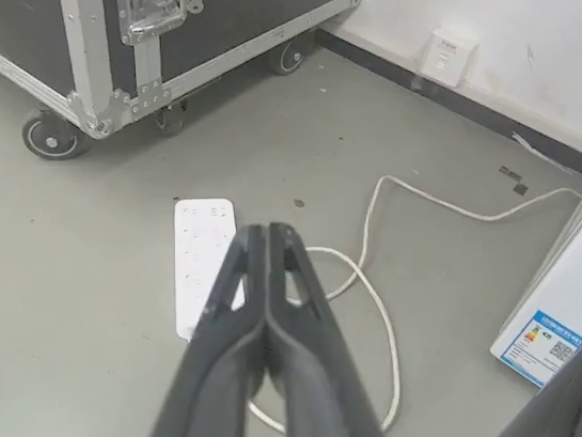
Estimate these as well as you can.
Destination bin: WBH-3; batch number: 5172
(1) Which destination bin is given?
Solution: WBH-3
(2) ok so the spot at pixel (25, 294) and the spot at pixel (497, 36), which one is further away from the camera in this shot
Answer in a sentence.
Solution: The spot at pixel (497, 36) is further.
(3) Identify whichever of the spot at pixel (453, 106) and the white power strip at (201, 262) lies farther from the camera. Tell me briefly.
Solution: the spot at pixel (453, 106)
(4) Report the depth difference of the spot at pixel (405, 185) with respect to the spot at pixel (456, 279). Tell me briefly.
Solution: 15.2 centimetres farther.
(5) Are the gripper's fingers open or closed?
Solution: The gripper looks closed, with its finger tips together.
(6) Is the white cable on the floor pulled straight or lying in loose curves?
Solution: Lying in loose curves
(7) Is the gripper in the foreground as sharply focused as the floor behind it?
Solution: No, the gripper looks blurrier than the floor behind it.
